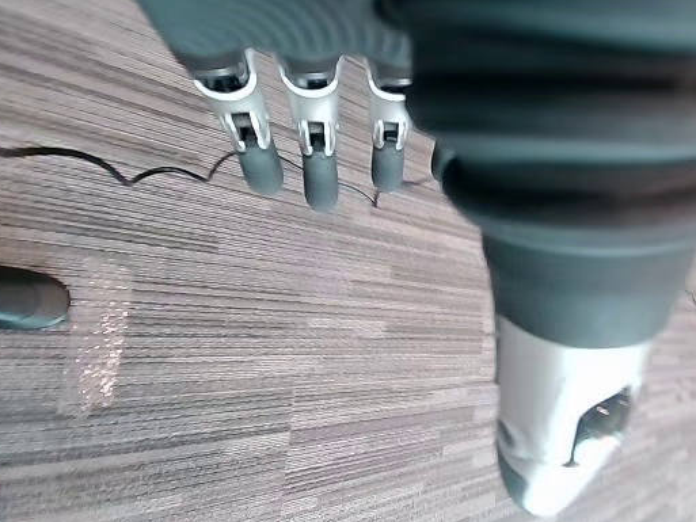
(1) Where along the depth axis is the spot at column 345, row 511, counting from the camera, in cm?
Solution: Around 72.9 cm
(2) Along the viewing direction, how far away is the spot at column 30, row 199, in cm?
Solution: Around 52.1 cm
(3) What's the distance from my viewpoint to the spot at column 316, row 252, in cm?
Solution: Around 72.0 cm
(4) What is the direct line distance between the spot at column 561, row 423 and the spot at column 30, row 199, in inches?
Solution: Around 23.8 in
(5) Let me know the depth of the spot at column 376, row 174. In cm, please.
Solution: Around 18.5 cm
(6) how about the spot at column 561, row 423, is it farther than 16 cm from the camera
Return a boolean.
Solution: False
